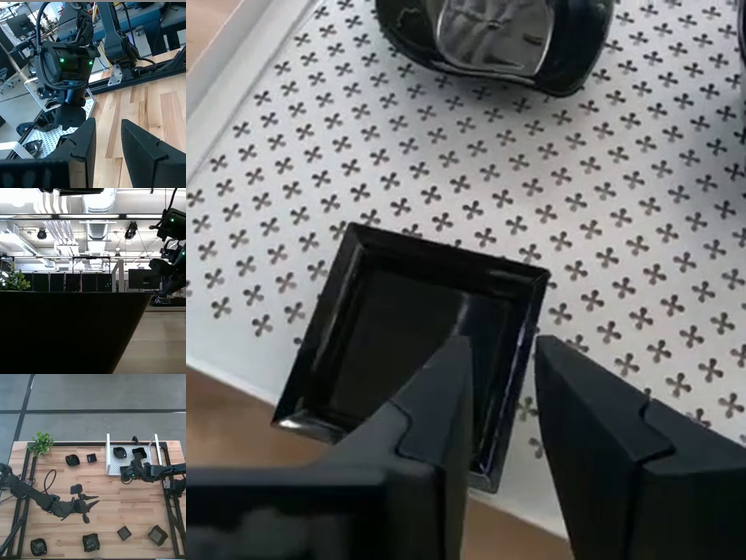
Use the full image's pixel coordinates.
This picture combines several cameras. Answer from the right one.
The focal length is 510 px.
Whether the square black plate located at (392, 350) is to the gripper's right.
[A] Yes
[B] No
[B] No
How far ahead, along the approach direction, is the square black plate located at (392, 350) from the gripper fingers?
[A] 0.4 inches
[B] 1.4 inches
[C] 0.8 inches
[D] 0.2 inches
[B] 1.4 inches
